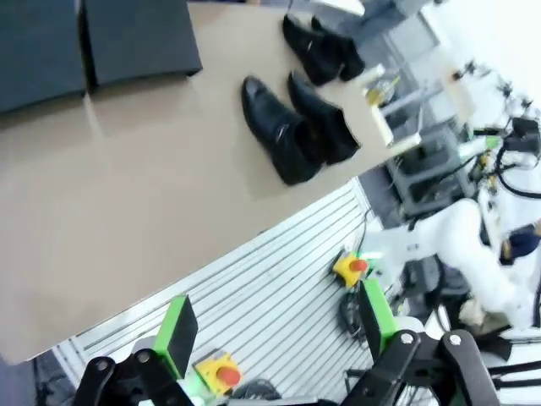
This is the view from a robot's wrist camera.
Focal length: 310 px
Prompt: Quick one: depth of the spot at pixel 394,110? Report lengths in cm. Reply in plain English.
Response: Its depth is about 259.3 cm.

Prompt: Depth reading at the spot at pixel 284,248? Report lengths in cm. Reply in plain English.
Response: Around 81.9 cm.

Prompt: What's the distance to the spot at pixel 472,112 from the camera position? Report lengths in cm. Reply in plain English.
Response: 232.4 cm or so.

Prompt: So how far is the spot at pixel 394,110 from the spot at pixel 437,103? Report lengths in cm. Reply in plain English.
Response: I'd say 117.3 cm.

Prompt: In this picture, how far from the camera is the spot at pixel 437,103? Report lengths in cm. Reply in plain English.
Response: The camera is 324.0 cm from the spot at pixel 437,103.

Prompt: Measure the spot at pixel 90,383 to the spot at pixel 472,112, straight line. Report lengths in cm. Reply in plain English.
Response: I'd say 311.5 cm.

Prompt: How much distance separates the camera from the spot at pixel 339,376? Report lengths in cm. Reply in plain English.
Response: I'd estimate 83.1 cm.

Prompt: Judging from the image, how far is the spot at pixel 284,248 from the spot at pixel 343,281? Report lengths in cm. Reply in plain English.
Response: ~25.3 cm

